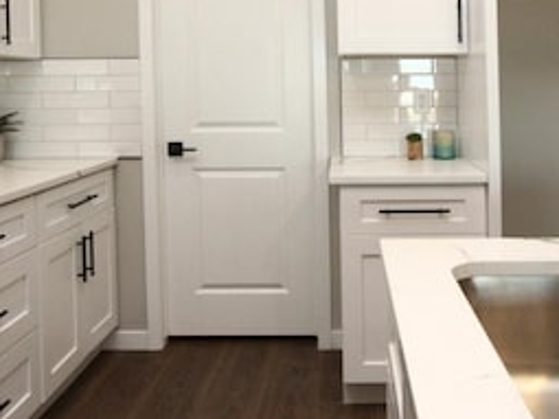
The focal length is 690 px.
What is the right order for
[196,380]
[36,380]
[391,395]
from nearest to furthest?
[391,395] < [36,380] < [196,380]

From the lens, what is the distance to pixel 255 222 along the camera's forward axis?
335 cm

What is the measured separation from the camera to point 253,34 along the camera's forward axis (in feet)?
10.6

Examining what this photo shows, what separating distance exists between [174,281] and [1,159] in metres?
0.95

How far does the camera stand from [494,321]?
1.13 metres

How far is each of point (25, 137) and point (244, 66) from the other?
3.51ft

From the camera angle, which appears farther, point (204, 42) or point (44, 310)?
point (204, 42)

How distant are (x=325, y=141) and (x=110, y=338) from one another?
1379mm

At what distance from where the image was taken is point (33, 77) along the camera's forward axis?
3286 millimetres

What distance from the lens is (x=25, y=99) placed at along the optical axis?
3.30 m

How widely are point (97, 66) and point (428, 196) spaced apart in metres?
1.70

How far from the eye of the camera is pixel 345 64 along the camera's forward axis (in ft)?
10.2

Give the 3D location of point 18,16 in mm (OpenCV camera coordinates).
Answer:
(-1121, -847, 3040)

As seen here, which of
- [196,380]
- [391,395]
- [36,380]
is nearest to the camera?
[391,395]

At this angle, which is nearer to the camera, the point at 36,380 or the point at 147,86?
the point at 36,380

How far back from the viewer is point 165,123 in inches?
131

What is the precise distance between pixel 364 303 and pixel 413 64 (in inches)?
45.6

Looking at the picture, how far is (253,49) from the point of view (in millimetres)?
3241

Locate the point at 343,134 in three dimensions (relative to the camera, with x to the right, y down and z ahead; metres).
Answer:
(0.30, -0.35, 3.16)

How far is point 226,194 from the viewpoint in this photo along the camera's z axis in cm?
335

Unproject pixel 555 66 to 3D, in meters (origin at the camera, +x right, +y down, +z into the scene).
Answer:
(1.31, -0.67, 3.09)

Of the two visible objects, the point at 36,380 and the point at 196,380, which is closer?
the point at 36,380

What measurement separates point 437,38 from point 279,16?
33.2 inches
